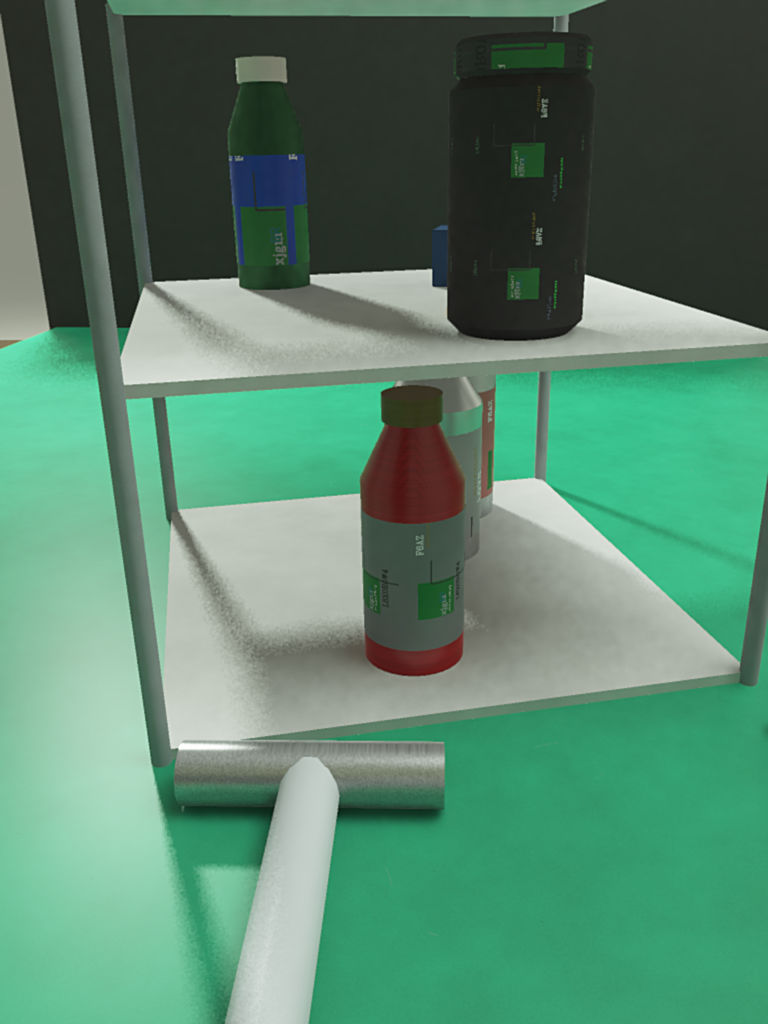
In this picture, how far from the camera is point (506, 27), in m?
1.206 meters
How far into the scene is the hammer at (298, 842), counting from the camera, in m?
0.326 meters
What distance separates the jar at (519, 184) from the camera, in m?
0.380 meters
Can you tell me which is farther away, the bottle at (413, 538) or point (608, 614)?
point (608, 614)
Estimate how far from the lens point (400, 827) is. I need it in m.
0.368 meters
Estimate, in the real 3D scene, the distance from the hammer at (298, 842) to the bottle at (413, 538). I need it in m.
0.158 meters
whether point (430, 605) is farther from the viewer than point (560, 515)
no
